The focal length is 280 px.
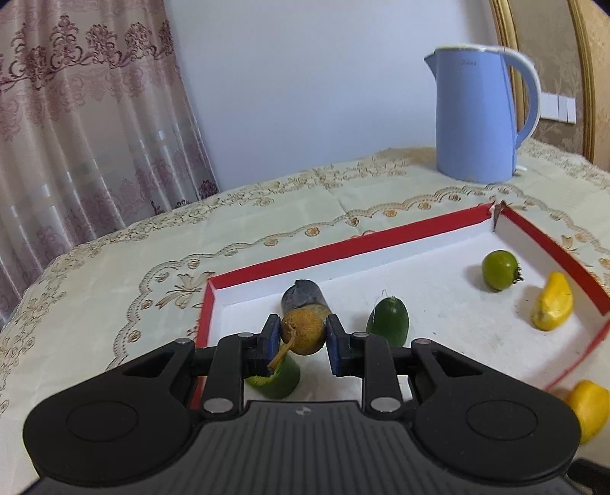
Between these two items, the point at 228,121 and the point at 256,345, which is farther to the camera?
the point at 228,121

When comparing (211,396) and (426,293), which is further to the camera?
(426,293)

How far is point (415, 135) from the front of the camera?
101.3 cm

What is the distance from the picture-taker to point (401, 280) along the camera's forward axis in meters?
0.24

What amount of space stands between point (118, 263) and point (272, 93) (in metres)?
0.90

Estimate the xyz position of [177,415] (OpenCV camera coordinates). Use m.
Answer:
(-0.029, 0.037, 0.053)

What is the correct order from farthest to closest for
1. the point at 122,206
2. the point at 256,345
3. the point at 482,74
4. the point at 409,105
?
1. the point at 409,105
2. the point at 122,206
3. the point at 482,74
4. the point at 256,345

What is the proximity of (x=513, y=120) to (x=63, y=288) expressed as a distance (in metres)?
0.82

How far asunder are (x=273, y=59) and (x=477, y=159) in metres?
0.90

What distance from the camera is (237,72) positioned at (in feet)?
3.16

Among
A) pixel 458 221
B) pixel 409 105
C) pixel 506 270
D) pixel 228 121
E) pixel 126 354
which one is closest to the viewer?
pixel 506 270

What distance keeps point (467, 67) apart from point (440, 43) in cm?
67.5

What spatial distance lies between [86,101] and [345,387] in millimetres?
1001

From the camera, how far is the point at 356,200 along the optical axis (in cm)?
40.6

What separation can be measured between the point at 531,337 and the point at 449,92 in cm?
37.9

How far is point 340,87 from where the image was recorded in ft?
3.10

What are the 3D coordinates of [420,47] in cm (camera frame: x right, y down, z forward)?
(42.6, -74.7, 77.1)

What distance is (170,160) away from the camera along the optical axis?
1039mm

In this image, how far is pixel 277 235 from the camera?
0.37 m

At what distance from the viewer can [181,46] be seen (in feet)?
2.96

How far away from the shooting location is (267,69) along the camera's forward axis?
3.087 feet

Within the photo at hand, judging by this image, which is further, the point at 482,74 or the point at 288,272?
the point at 482,74

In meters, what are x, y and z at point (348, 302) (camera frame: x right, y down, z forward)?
(0.038, 0.041, 0.237)
